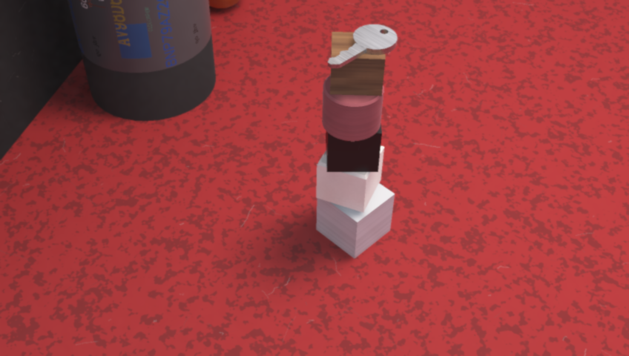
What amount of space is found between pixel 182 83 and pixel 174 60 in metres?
0.020

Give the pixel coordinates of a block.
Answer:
[357, 70]

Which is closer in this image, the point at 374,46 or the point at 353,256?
the point at 374,46

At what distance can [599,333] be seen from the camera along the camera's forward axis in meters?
0.387

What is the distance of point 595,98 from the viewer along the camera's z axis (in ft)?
1.725

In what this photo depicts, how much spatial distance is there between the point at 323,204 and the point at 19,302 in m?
0.169

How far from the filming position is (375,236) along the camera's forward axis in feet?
1.395

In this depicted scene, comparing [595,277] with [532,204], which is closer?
[595,277]

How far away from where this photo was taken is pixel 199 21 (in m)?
0.478

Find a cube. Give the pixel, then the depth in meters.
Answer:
[356,223], 0.400 meters

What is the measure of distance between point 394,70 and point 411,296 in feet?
0.665

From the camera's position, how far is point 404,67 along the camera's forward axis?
21.59 inches

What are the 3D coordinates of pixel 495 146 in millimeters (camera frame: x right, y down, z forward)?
(118, -21, 488)

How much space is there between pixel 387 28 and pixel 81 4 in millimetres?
204

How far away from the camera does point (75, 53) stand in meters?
0.540

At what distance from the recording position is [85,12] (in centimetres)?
45.2

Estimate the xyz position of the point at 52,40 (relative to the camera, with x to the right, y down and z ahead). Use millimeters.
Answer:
(-177, -93, 507)

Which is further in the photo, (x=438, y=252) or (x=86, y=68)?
(x=86, y=68)

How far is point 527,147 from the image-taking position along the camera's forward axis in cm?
48.8
